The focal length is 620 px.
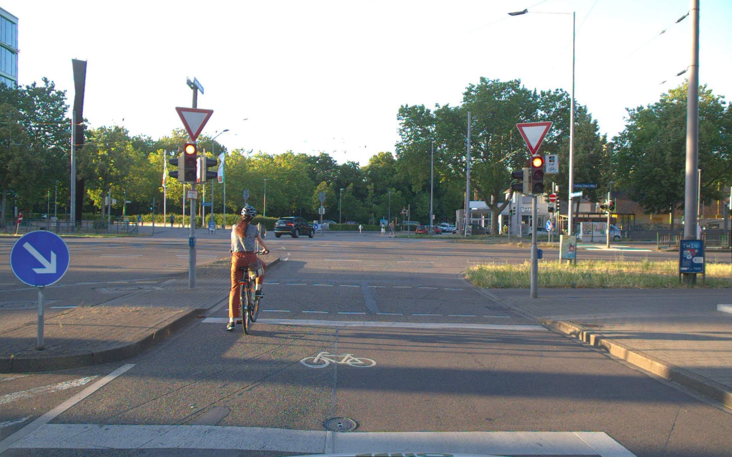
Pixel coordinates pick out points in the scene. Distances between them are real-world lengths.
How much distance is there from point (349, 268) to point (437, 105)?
163 ft

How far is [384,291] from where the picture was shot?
14.7 meters

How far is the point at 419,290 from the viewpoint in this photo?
15.3 m

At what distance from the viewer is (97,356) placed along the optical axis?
665 cm

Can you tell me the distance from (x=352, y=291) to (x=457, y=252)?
17307 mm

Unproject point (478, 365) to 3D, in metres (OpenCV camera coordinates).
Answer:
(1.23, 1.55, 7.11)

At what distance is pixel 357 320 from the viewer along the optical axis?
34.1ft

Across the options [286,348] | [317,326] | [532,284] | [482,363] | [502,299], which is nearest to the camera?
[482,363]

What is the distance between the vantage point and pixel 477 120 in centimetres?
6377

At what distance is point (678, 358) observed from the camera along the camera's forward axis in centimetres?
708

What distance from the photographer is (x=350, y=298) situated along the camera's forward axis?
1346 centimetres

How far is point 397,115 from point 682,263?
180ft

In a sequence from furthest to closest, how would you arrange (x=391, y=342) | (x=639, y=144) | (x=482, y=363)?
(x=639, y=144) > (x=391, y=342) > (x=482, y=363)

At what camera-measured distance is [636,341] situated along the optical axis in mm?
8208

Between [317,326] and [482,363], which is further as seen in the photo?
[317,326]

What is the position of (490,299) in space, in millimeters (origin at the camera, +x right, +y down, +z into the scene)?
(2698, 1629, 14066)

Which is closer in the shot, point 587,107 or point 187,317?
point 187,317

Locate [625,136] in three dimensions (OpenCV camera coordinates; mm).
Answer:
(28595, -9492, 69324)

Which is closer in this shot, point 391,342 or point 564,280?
point 391,342

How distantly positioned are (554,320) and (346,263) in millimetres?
13522

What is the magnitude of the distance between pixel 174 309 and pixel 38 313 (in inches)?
99.6

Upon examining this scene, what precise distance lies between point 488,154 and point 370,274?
52.4 metres

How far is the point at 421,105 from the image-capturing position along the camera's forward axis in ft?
227
